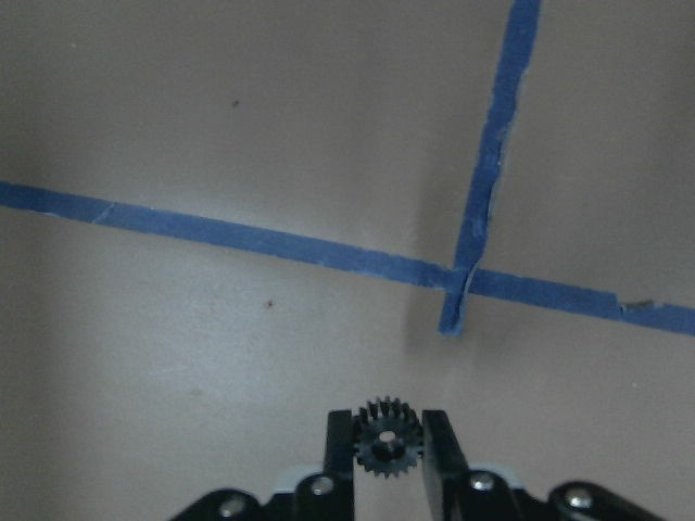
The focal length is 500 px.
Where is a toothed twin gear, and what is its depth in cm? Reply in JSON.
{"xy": [387, 426], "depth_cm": 14.4}
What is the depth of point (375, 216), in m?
0.184
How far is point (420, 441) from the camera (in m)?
0.146
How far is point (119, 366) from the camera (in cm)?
21.1
